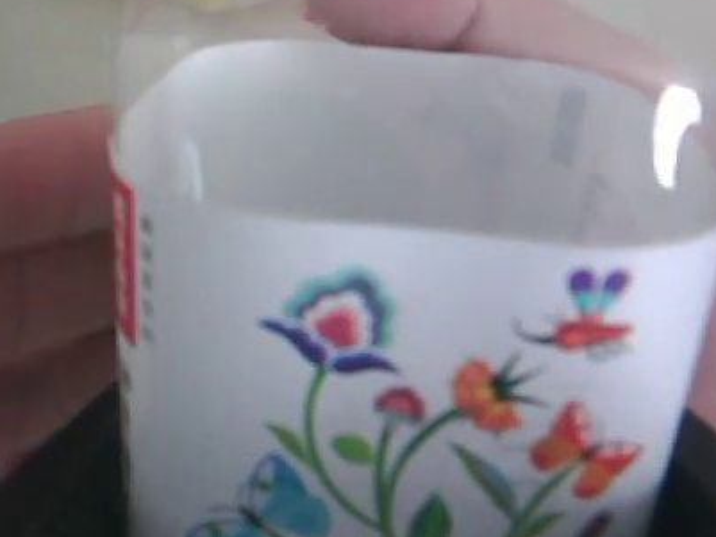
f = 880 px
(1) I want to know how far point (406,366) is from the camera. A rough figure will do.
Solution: 72 mm.
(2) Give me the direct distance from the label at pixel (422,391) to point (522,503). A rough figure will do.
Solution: 13 mm.
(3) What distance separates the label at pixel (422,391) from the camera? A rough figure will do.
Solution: 73 mm.
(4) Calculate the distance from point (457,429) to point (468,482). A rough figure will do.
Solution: 5 mm.
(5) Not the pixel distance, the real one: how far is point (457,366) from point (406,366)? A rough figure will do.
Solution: 4 mm.
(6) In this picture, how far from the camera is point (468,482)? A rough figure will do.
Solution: 75 mm.
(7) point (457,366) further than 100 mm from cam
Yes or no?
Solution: No.
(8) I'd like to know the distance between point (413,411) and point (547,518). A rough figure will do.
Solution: 16 mm.
